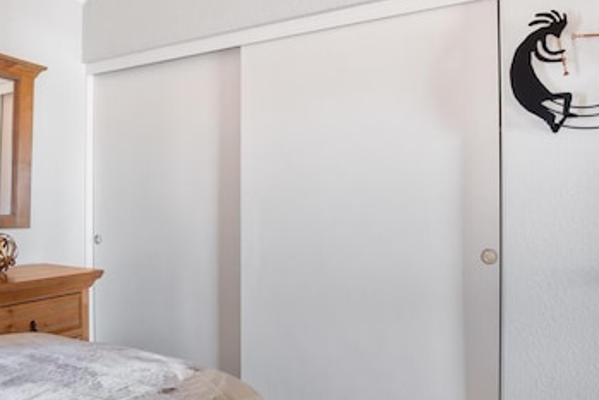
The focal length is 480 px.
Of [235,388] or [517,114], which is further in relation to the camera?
[517,114]

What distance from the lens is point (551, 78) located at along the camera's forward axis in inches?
71.9

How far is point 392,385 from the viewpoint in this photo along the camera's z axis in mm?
2097

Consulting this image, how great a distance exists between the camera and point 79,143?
9.56 ft

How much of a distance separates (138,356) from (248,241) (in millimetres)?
1252

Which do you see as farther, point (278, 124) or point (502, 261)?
point (278, 124)

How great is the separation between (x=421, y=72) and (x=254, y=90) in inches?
31.8

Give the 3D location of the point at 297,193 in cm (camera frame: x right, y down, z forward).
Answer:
(-2, -3, 230)

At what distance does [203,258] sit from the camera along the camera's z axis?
8.50 feet

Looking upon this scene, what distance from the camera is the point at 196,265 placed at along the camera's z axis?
2610mm

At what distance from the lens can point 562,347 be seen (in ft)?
5.84

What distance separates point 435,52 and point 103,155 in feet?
6.58

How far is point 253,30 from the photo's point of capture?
2.41 metres

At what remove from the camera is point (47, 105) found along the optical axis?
2728 mm

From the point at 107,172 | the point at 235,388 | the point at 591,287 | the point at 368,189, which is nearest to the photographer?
the point at 235,388

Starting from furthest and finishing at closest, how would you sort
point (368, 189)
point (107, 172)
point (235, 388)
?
point (107, 172) → point (368, 189) → point (235, 388)

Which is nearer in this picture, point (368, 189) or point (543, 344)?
point (543, 344)

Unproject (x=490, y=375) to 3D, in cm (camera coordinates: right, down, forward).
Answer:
(74, 69, 193)

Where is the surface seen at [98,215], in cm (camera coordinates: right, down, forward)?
(-126, 10, 293)

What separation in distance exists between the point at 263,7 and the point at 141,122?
0.99 meters

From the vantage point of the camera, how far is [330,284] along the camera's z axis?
2229mm

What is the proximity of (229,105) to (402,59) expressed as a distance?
0.93 meters

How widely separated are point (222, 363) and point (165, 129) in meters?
1.33
